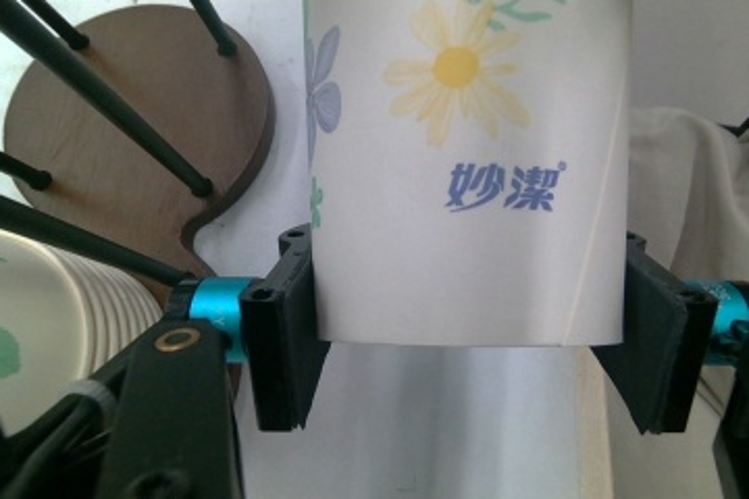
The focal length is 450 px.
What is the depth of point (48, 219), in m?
0.102
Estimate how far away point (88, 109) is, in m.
0.185
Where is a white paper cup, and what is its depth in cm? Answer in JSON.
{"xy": [469, 90], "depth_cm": 5.4}
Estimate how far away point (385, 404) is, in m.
0.167
